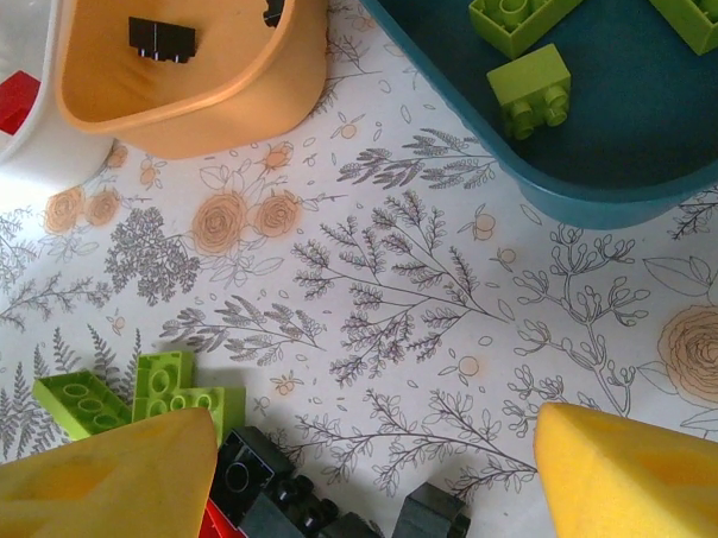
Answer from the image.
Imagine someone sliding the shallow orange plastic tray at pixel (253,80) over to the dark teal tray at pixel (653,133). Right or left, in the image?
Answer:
right
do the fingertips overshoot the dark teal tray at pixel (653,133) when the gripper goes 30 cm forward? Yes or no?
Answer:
yes
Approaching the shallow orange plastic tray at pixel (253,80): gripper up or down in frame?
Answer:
up
